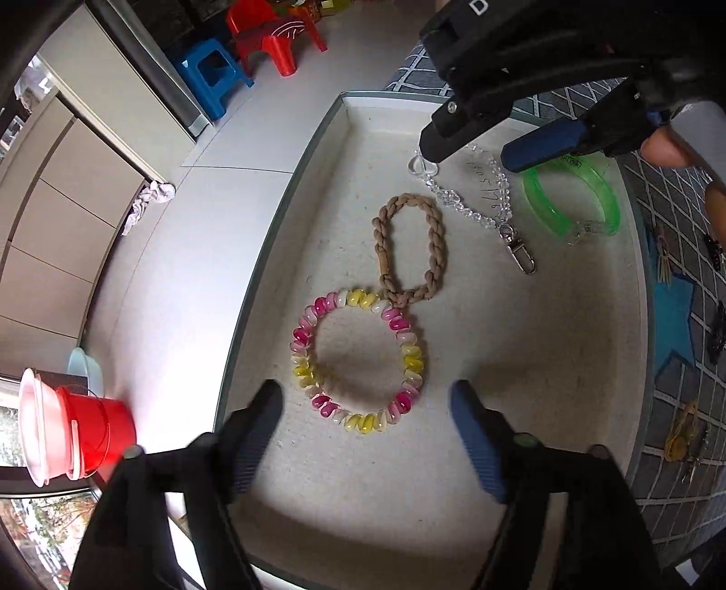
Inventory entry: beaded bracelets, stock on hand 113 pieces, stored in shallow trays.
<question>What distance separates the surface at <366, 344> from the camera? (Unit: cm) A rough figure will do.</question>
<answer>roughly 14 cm</answer>
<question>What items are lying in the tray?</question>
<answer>Beaded bracelet, brown braided loop, clear beaded strap with clasp, green ring</answer>
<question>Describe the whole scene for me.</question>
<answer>A pale tray with a dark rim holds several bracelet-like items, and black gripper jaws reach in from the bottom and the upper right. The tray sits by a dark cloth with a light grid pattern that has small trinkets on it. Behind it is a light tiled floor with small red and blue stools, cabinets and a red bucket.</answer>
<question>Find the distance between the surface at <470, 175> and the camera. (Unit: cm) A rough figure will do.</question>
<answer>roughly 15 cm</answer>
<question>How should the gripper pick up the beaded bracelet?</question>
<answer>Pinch one side of the loop gently</answer>
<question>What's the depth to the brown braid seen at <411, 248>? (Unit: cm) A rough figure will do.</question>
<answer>roughly 15 cm</answer>
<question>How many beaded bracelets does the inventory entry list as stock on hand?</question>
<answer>113 pieces</answer>
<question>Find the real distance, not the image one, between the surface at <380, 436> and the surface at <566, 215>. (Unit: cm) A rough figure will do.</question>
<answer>roughly 17 cm</answer>
